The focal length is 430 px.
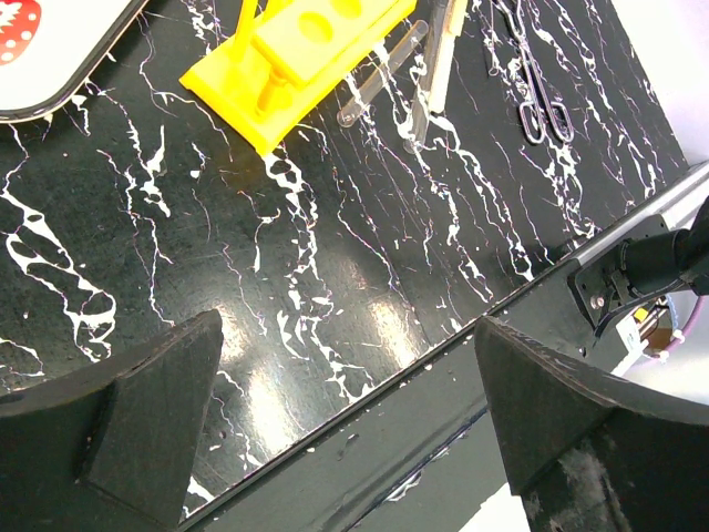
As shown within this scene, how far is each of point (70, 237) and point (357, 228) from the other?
194 mm

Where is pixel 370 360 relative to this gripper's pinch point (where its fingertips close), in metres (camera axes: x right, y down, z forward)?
(0.013, 0.050, 0.179)

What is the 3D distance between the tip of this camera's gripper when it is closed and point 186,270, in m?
0.174

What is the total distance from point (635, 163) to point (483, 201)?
27.3cm

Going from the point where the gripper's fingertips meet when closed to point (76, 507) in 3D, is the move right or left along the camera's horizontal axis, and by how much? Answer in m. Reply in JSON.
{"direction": "left", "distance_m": 0.045}

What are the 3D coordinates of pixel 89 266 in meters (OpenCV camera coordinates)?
(-0.161, -0.002, 0.259)

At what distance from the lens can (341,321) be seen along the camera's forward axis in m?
0.324

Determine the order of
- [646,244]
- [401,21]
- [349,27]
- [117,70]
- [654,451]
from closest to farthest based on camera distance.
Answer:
[654,451]
[349,27]
[117,70]
[401,21]
[646,244]

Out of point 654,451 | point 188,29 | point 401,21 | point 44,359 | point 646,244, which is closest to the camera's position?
point 654,451

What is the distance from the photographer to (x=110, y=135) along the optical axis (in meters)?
0.278

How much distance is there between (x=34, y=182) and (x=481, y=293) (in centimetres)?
34.1

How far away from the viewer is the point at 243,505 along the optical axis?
0.270 metres

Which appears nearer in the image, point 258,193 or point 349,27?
point 349,27

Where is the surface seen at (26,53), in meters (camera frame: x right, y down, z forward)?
(-0.201, -0.132, 0.261)

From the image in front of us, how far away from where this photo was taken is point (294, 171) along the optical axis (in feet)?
1.084

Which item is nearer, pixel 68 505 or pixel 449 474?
pixel 68 505

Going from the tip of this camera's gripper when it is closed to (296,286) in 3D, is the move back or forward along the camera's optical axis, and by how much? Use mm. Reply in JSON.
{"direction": "forward", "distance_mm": 165}

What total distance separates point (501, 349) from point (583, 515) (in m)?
0.050

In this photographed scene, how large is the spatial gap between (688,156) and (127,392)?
770 mm

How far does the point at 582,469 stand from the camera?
83mm

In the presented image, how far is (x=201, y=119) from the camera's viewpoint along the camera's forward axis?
1.005 ft

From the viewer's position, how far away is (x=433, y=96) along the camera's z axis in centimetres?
40.0

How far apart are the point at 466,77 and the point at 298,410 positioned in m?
0.357

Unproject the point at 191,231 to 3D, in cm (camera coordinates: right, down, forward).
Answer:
(-11.1, -2.6, 28.9)

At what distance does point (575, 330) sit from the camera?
1.403 feet

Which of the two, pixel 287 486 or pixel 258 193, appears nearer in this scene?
pixel 287 486

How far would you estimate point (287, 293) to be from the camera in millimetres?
310
